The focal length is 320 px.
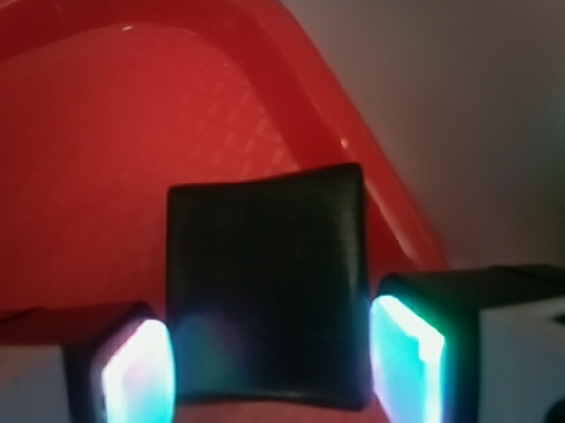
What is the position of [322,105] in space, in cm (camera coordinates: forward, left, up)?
(10.3, -1.3, 3.5)

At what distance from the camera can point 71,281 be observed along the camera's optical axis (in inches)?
3.36

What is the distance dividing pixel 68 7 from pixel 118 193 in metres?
0.068

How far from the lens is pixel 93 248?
0.089 metres

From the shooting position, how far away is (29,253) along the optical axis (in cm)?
8.4

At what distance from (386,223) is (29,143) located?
0.376ft

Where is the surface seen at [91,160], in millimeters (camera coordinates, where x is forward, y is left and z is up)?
(94, 60, 16)

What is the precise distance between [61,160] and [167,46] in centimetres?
5.4

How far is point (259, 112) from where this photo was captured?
11.1 centimetres

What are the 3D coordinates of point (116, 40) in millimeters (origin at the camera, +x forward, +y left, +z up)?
(104, 59, 61)

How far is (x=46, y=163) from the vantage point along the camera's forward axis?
0.297 ft

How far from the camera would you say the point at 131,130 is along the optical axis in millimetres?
99

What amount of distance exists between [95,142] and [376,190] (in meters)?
0.090

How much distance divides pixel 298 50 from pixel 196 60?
36mm

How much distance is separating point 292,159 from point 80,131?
70 mm

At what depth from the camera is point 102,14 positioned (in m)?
0.102

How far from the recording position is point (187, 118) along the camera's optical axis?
10.4 centimetres

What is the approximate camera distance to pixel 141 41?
0.106 m
